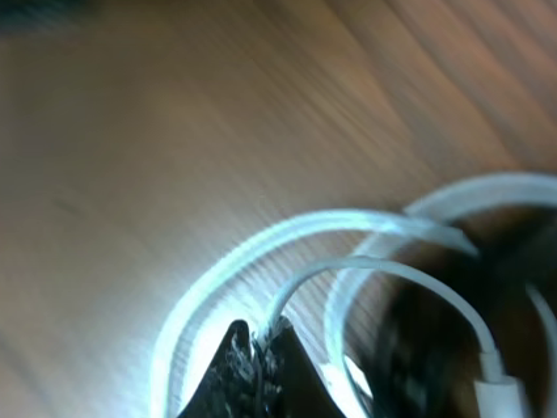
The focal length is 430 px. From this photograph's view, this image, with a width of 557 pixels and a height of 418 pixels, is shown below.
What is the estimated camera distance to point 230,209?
15.9cm

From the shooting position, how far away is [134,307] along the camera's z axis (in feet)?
0.557

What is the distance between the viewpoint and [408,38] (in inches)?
5.61

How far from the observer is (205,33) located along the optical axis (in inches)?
6.66

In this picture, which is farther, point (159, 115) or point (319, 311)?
point (159, 115)

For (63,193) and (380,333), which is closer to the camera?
(380,333)

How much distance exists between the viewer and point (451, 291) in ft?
0.435

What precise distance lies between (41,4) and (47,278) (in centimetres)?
11.5

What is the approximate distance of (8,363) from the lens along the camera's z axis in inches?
7.52

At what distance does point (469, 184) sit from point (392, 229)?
2.7 cm

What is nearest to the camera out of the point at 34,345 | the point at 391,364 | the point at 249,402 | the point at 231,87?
the point at 249,402

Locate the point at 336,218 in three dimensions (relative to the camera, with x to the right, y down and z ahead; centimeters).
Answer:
(1.9, 0.3, 14.6)

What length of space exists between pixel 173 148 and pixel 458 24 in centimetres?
10.9

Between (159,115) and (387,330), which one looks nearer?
(387,330)

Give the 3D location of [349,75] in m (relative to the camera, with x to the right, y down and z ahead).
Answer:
(0.024, -0.046, 0.148)

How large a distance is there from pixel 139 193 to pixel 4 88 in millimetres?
104

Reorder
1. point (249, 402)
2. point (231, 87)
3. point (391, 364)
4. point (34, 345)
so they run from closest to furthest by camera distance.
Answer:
point (249, 402) → point (391, 364) → point (231, 87) → point (34, 345)

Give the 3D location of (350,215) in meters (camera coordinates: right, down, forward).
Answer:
(0.024, 0.002, 0.144)

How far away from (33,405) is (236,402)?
0.171 m

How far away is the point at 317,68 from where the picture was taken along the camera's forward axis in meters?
0.152

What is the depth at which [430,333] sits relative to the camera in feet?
0.438

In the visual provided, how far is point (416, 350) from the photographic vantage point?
134 mm

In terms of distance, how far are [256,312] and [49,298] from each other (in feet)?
0.334
